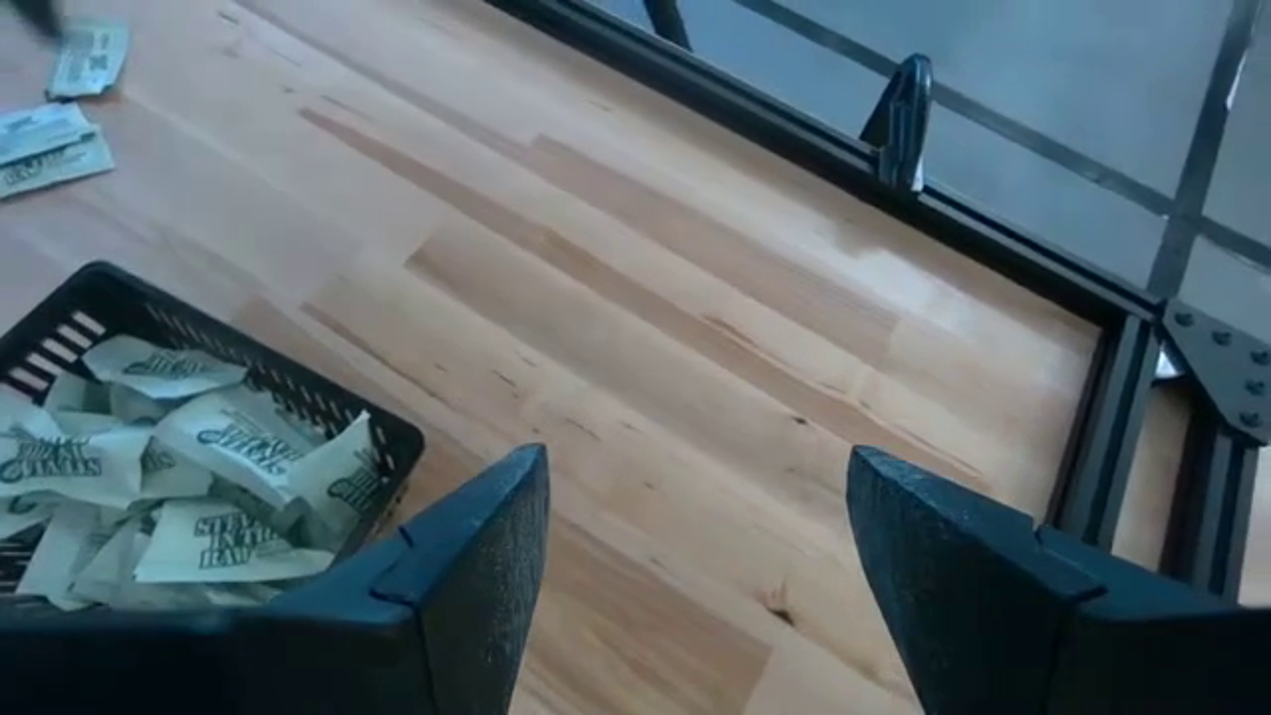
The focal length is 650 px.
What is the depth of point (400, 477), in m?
0.230
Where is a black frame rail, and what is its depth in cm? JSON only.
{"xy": [1148, 324], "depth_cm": 33.7}
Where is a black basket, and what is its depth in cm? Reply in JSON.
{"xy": [104, 304], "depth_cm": 25.4}
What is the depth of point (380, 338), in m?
0.307
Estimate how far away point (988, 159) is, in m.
1.640
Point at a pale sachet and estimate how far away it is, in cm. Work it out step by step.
Pixel: (213, 547)
Edge pixels: (234, 507), (234, 580)
Apparent span = 580 - 507 = 73 px
Physical span ~ 2.5 cm
Depth = focal length * physical span / apparent span = 650 * 2.5 / 73 = 22.3 cm
